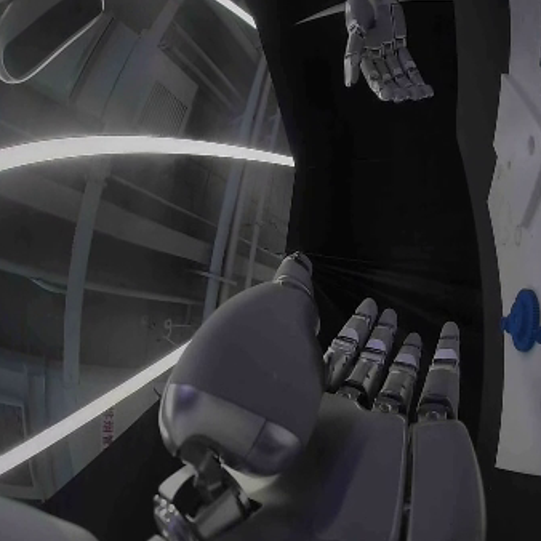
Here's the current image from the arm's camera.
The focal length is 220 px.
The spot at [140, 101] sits 192.3cm from the camera.
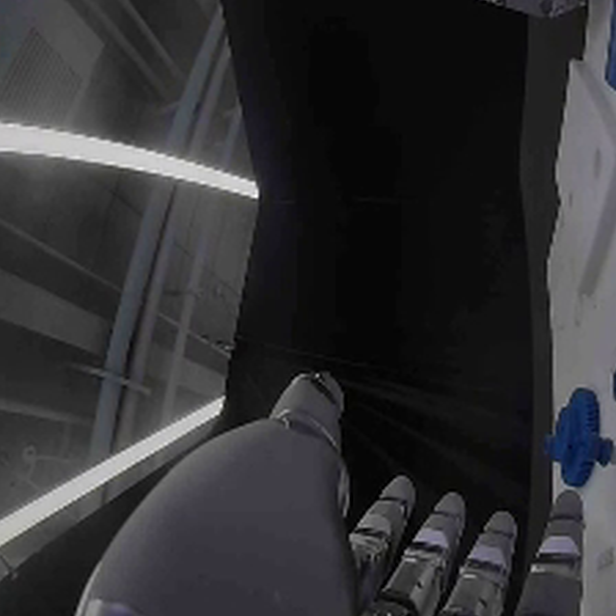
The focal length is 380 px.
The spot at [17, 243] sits 178.7cm from the camera.
